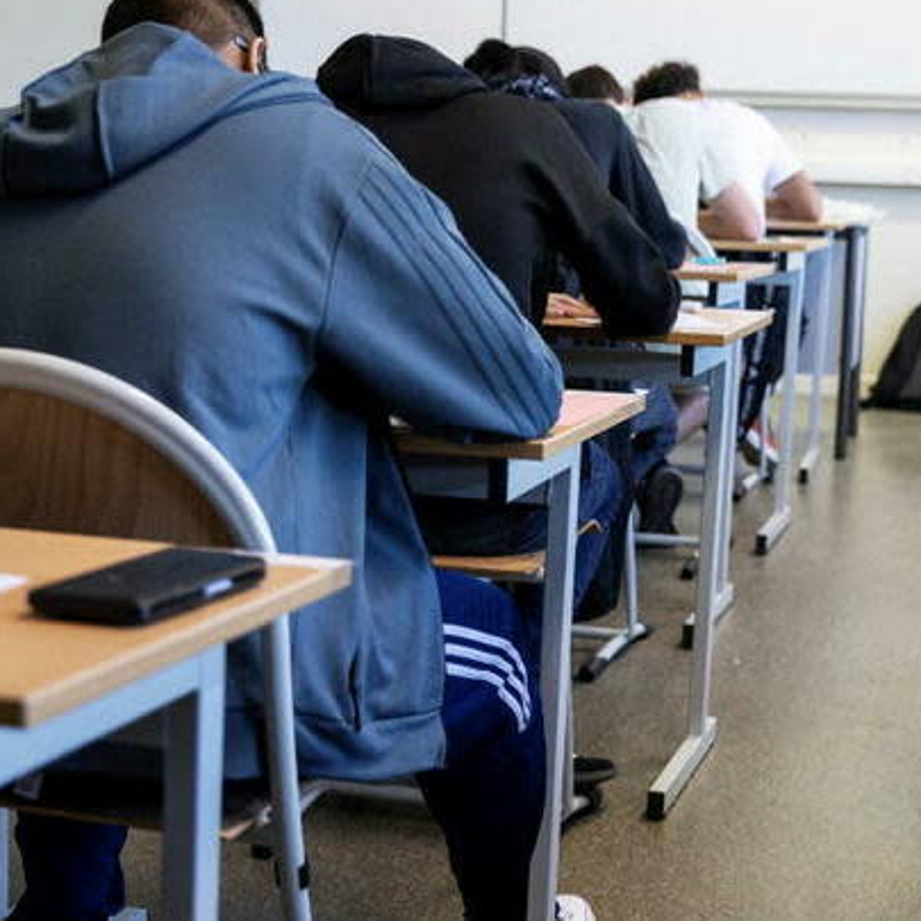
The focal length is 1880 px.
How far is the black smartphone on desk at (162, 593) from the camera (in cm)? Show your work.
Endpoints: (45, 620), (258, 555)
True size ~ 11.7 cm
Apparent size = sqrt((258 - 45)**2 + (620 - 555)**2) = 223 px
Depth = focal length * true size / apparent size = 1880 * 11.7 / 223 = 98.6 cm
